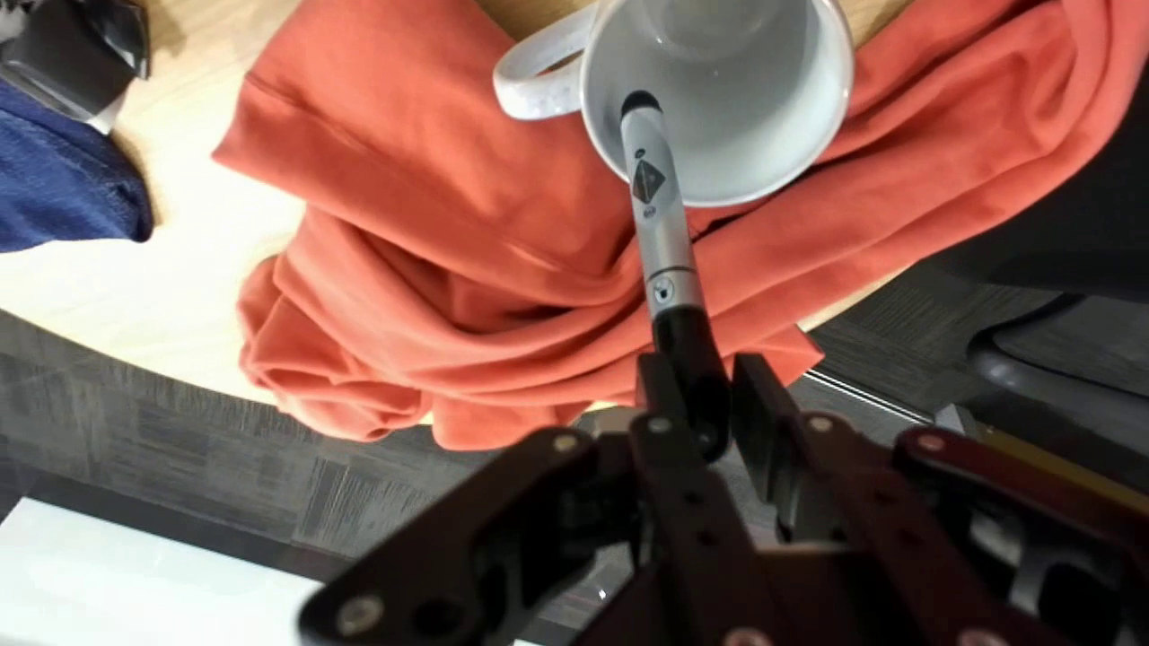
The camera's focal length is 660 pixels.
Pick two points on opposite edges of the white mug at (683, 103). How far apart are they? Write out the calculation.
True size ≈ 12.3 cm
Endpoints: (500, 103), (847, 103)
Size in the image = 847 - 500 = 347 px
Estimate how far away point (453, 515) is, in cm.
10.0
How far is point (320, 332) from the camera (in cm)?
39.8
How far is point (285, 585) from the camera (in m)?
2.32
